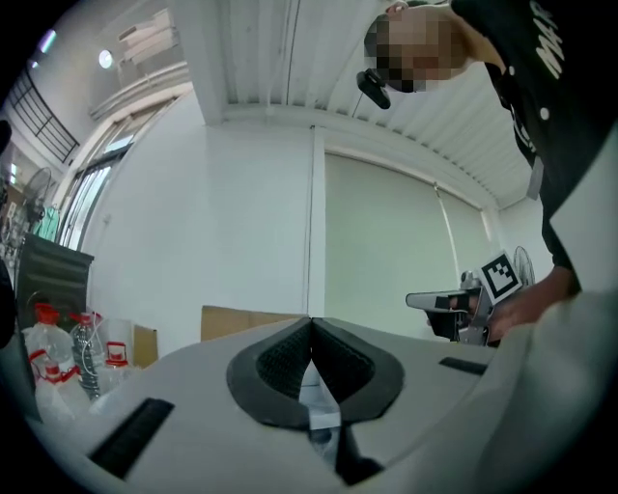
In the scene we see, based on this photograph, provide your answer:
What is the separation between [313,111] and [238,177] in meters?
1.031

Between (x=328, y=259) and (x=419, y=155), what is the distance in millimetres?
1727

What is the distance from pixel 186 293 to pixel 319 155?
1.393 meters

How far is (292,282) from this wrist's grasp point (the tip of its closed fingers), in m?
0.756

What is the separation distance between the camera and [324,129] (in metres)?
1.223

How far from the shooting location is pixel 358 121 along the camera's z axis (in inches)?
48.20

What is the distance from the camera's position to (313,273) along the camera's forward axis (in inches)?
33.21

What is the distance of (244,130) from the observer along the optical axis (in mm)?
1096

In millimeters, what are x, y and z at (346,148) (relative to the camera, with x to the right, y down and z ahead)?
(391, -1032, 1340)

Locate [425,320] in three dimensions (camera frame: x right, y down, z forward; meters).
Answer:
(1.112, 0.721, 1.081)

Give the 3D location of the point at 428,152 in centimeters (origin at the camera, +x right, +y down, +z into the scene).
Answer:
(149.2, -116.7, 133.0)

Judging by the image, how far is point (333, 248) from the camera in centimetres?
110.9

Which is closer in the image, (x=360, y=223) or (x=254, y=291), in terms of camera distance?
(x=254, y=291)

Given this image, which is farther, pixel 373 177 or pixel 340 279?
pixel 373 177

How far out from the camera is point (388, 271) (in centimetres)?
113.6

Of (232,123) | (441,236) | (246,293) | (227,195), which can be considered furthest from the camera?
(441,236)

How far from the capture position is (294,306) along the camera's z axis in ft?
2.643

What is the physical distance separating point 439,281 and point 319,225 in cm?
144.3

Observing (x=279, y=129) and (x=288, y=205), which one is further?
(x=279, y=129)

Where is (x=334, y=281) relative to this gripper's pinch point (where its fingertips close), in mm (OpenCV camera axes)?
(180, 209, 936)

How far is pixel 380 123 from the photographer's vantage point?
4.139ft

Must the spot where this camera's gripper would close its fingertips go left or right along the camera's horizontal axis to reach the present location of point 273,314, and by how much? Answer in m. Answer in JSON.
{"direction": "left", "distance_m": 0.208}

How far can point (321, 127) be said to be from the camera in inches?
48.01

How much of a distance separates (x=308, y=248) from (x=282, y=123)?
129.6cm

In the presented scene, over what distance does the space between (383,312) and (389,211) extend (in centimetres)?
92.8

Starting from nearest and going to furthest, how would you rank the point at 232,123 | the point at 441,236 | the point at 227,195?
the point at 227,195 < the point at 232,123 < the point at 441,236

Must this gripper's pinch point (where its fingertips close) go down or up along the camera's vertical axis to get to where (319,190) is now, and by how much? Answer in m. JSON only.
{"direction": "up", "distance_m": 0.450}
